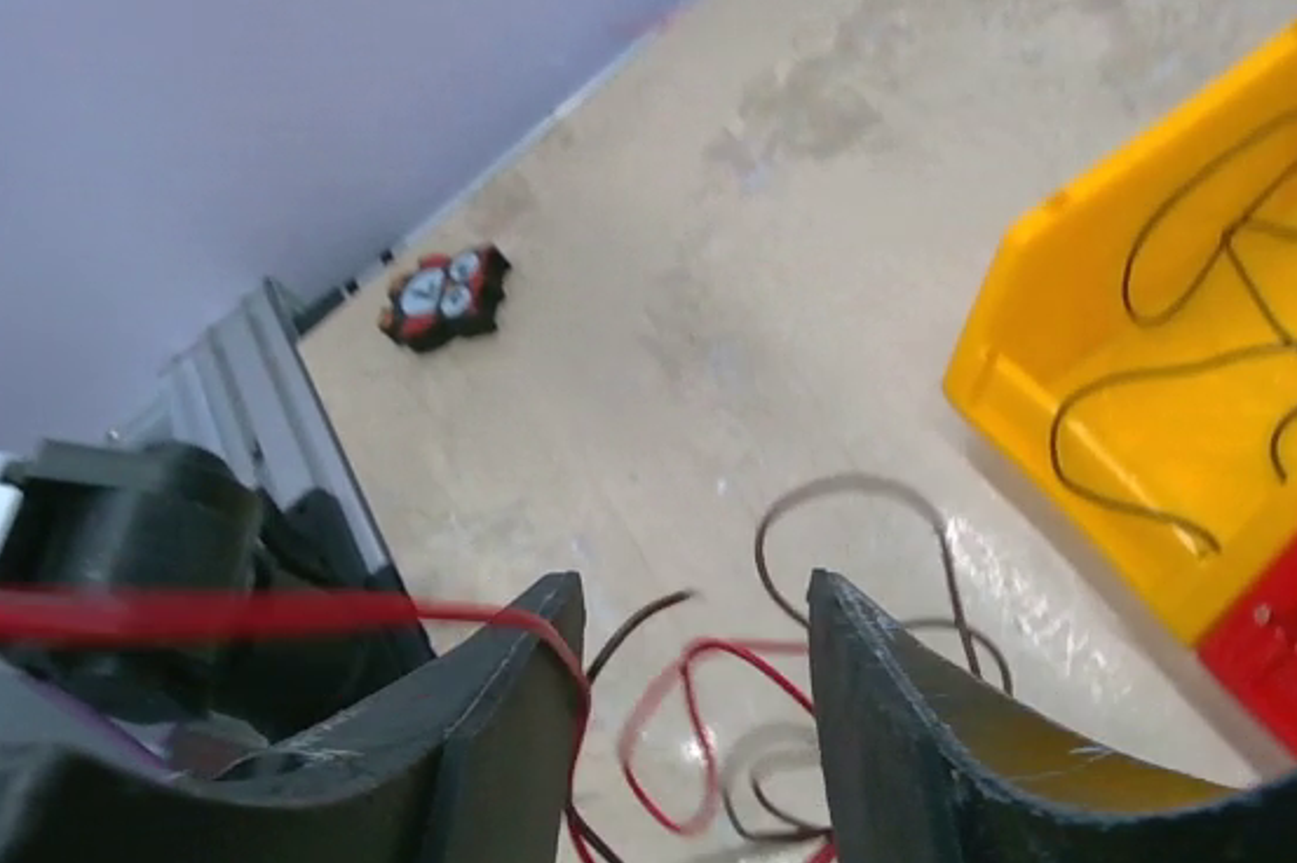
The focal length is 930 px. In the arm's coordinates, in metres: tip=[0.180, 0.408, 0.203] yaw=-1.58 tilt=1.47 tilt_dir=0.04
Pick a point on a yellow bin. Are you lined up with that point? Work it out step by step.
Yellow bin: pixel (1192, 350)
Where the gripper would land if lowered vertically: (934, 834)
Gap right in the picture ≈ 0.114 m
Gap up in the picture ≈ 0.150 m
Picture right, in the arm's axes = (cos(yaw), sin(yaw)) = (cos(-1.58), sin(-1.58)) = (-0.009, -1.000)
Picture up, in the arm's axes = (-sin(yaw), cos(yaw)) = (1.000, -0.009)
Move = gap right × picture right + gap up × picture up = 0.114 × (-0.009, -1.000) + 0.150 × (1.000, -0.009) = (0.149, -0.115) m
Goal = tip + move = (0.180, 0.408) + (0.149, -0.115) = (0.329, 0.293) m
Length of the move = √(0.149² + (-0.115)²) = 0.188 m
Lined up (within 0.02 m)? 0.188 ≥ 0.02, so no
